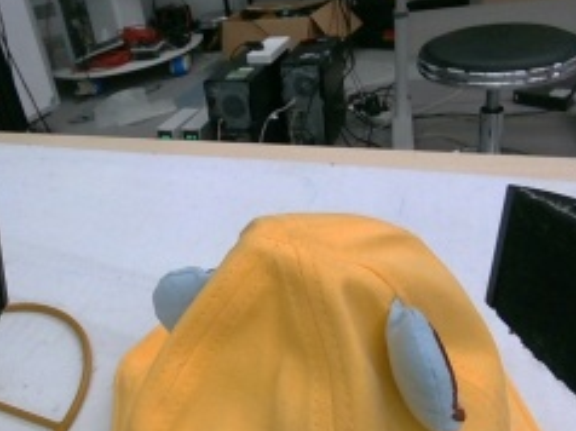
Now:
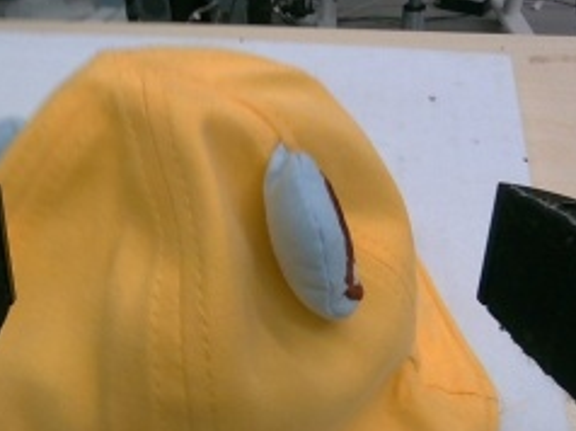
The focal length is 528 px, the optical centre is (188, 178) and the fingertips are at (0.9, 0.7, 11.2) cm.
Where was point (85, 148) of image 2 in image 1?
[255, 297]
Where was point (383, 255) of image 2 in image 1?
[478, 383]
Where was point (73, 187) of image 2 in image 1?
[244, 324]
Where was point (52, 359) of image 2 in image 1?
out of view
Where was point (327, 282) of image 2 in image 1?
[439, 407]
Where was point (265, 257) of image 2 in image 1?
[389, 385]
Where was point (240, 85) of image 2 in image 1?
[362, 249]
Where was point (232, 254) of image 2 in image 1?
[368, 383]
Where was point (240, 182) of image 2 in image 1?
[368, 327]
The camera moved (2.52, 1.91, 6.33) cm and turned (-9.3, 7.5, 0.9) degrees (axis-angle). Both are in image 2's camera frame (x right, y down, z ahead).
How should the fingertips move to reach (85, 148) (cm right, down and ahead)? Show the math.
Match in image 1: (255, 297)
Lens distortion: small
Corrected for the turn = (255, 297) rotated by (9.3, -7.5, -0.9) degrees = (186, 208)
Parallax in x = 186 - 85 = 101 px
Pixels from centre = 186 - 188 = -2 px
Depth = (focal length * move right - pixels from centre * move ahead) / parallax = (528 * 2.52 - (-2) * 6.33) / 101 = (1330.56 - (-12.66)) / 101 = 1343.22 / 101 = 13.3 cm
Right of the camera = (x - centre x) * depth / focal length = (85 - 188) * 13.3 / 528 = -2.6 cm
Down from the camera = (y - centre y) * depth / focal length = (148 - 178) * 13.3 / 528 = -0.8 cm
From the fingertips = (right, down, depth) - fingertips = (-2.6, -0.8, 13.3) - (0.9, 0.7, 11.2) = (-3.5, -1.5, 2.1) cm
Would the fingertips close on that exact spot? no
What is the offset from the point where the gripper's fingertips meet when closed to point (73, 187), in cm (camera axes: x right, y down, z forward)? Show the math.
Match in image 1: (244, 324)
Lens distortion: small
Corrected for the turn = (244, 324) rotated by (9.3, -7.5, -0.9) degrees = (175, 234)
Parallax in x = 175 - 73 = 102 px
Pixels from centre = 175 - 188 = -13 px
Depth = (focal length * move right - pixels from centre * move ahead) / parallax = (528 * 2.52 - (-13) * 6.33) / 102 = (1330.56 - (-82.29)) / 102 = 1412.85 / 102 = 13.9 cm
Right of the camera = (x - centre x) * depth / focal length = (73 - 188) * 13.9 / 528 = -3.0 cm
Down from the camera = (y - centre y) * depth / focal length = (187 - 178) * 13.9 / 528 = 0.2 cm
From the fingertips = (right, down, depth) - fingertips = (-3.0, 0.2, 13.9) - (0.9, 0.7, 11.2) = (-3.9, -0.5, 2.7) cm
Would the fingertips close on that exact spot? no
